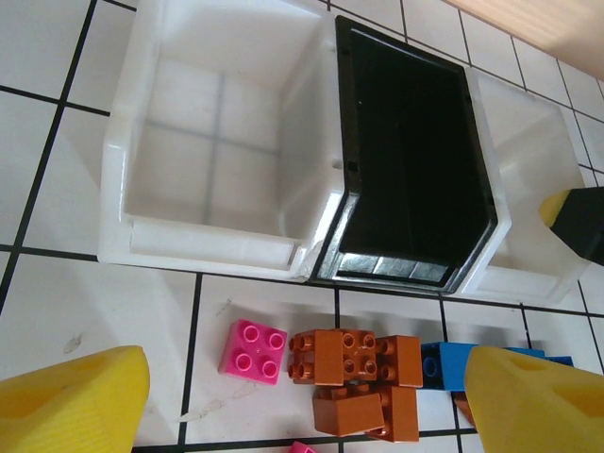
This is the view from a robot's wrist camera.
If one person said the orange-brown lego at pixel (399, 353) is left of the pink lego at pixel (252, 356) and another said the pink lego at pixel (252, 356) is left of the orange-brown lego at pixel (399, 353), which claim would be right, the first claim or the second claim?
The second claim
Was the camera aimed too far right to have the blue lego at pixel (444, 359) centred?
No
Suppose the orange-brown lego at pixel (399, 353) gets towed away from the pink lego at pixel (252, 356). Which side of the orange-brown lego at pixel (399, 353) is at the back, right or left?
Left
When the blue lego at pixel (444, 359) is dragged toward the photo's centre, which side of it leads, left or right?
Left
